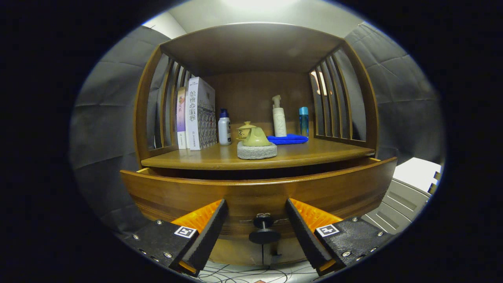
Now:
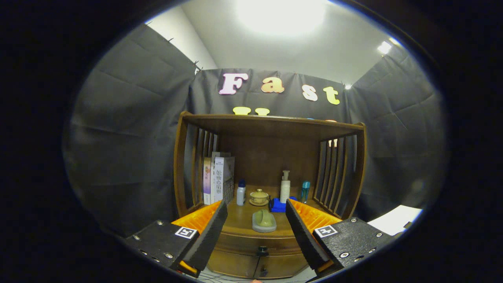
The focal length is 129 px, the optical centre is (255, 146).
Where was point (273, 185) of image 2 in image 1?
[264, 121]
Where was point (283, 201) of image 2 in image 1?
[279, 134]
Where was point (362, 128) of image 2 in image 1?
[344, 40]
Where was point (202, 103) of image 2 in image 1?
hidden
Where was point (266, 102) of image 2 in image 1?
hidden
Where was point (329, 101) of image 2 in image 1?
hidden
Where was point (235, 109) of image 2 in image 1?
hidden
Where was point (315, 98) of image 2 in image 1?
hidden
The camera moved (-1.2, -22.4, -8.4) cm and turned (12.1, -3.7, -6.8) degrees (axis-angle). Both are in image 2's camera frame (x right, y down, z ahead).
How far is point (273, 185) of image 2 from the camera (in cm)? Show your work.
Match in image 1: (264, 121)
Lens distortion: too large to triangulate
Estimated depth ≈ 61.6 cm
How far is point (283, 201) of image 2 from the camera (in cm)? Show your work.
Match in image 1: (279, 134)
Lens distortion: too large to triangulate
Estimated depth ≈ 52.0 cm
